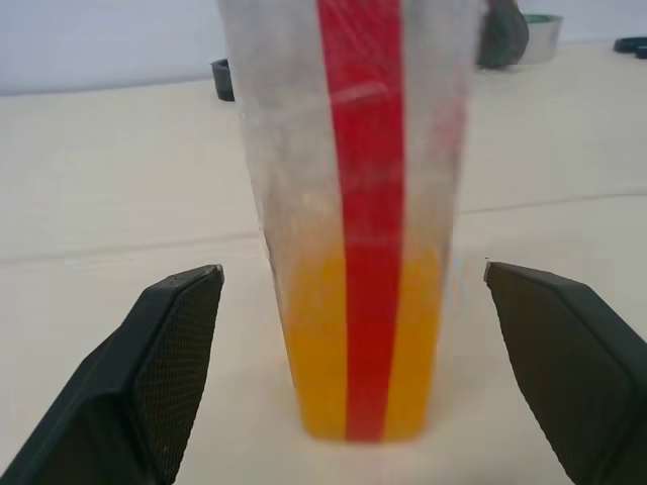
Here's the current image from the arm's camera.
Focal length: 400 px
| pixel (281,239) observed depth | 90 mm |
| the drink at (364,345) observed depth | 101 mm |
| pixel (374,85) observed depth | 72 mm |
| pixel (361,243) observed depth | 87 mm |
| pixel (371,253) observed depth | 88 mm |
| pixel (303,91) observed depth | 75 mm |
